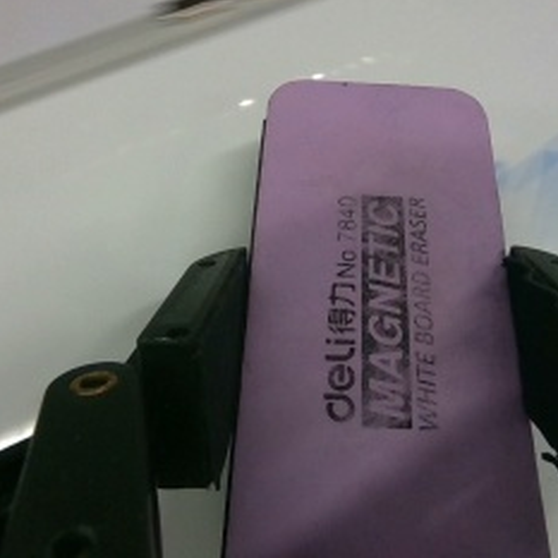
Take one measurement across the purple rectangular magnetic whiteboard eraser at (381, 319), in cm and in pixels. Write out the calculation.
True size ~ 4.4 cm
Opposite edges: (250, 319), (511, 319)
Apparent size = 511 - 250 = 261 px
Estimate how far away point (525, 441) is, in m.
0.080
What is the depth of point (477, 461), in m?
0.078
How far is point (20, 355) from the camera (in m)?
0.123
